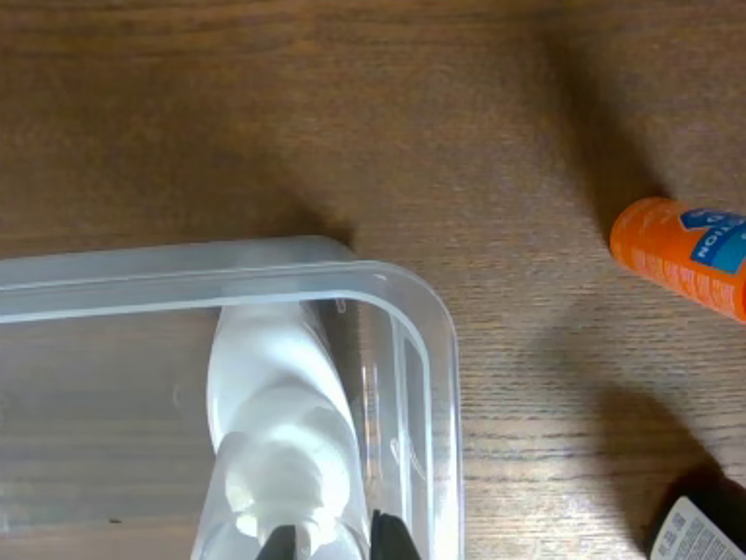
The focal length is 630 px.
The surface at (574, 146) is 0mm above the work surface.
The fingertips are 146mm off the work surface.
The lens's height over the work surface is 225mm.
